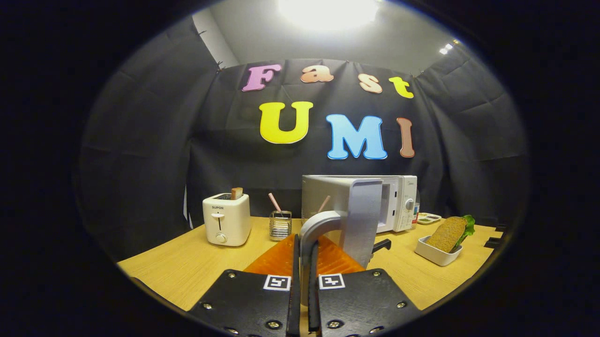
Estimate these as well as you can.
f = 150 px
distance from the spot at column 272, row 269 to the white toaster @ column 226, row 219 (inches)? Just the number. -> 13.7
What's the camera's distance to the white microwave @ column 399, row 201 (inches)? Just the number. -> 17.6
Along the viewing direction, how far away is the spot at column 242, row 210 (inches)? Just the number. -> 16.3
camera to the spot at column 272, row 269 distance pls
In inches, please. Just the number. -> 3.1
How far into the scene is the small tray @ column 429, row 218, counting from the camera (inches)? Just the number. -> 20.5
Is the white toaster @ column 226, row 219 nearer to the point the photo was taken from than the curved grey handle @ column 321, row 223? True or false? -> false
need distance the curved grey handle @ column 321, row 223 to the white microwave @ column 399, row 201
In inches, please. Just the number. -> 17.8
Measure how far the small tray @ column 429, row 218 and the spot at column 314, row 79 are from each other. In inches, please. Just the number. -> 45.5
